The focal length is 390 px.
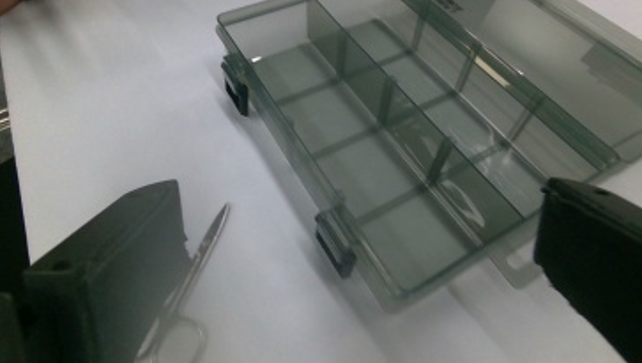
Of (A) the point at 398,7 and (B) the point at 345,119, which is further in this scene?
(A) the point at 398,7

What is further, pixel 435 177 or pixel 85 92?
pixel 85 92

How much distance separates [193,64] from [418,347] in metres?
0.229

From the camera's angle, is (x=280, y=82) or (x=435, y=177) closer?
(x=435, y=177)

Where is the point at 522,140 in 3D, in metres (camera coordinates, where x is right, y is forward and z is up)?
(0.120, 0.226, 0.024)

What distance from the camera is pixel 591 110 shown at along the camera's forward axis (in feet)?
0.809

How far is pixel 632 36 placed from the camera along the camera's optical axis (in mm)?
278

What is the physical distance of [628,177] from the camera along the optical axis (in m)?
0.221

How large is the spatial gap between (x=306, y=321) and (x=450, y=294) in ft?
0.228

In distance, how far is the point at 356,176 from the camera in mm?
220

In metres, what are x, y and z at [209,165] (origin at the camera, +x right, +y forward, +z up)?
(-0.065, 0.225, 0.009)

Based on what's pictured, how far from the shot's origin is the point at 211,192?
8.49 inches

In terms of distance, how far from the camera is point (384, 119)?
0.755 ft

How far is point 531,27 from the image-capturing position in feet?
0.958

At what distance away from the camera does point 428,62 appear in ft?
0.886

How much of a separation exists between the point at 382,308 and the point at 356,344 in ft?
0.064

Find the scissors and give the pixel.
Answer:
(183, 291)

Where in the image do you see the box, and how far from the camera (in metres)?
(409, 117), 0.206 metres

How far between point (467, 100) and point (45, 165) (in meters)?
0.263
